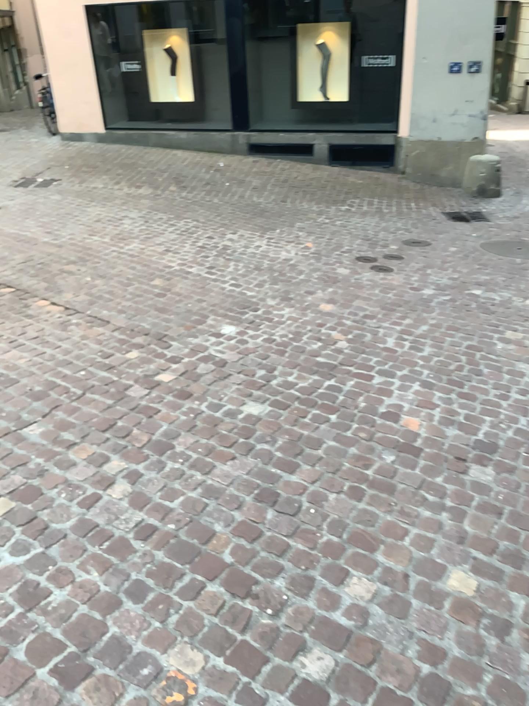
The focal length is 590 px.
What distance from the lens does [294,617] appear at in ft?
5.79

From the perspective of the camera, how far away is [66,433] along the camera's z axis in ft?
8.61

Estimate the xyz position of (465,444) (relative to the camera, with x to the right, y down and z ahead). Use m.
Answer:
(0.91, 0.44, 2.65)

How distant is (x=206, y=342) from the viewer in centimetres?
361

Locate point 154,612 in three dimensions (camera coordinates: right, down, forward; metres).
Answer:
(-0.33, 0.80, 1.76)

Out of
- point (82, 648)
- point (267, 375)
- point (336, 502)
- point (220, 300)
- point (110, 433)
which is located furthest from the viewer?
point (220, 300)

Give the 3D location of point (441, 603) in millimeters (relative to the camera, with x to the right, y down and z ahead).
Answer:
(551, 803, 1830)

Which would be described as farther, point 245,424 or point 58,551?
point 245,424

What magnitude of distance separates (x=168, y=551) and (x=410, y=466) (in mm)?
1084

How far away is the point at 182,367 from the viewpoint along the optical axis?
328 centimetres

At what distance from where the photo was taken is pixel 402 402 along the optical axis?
2984 mm

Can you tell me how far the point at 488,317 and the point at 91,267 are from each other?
10.0 ft

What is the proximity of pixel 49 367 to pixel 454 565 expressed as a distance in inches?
89.7

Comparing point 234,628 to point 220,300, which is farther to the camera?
point 220,300

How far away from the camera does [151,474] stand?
7.81ft

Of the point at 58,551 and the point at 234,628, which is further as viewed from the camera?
the point at 58,551

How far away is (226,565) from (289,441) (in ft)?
2.60

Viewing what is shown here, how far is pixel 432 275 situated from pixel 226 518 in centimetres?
331

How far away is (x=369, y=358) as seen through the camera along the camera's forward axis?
344cm

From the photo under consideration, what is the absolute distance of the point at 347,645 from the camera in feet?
5.55

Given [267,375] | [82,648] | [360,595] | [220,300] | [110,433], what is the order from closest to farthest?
1. [82,648]
2. [360,595]
3. [110,433]
4. [267,375]
5. [220,300]

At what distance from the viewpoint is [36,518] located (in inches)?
82.9

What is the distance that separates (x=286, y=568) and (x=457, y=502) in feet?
2.50
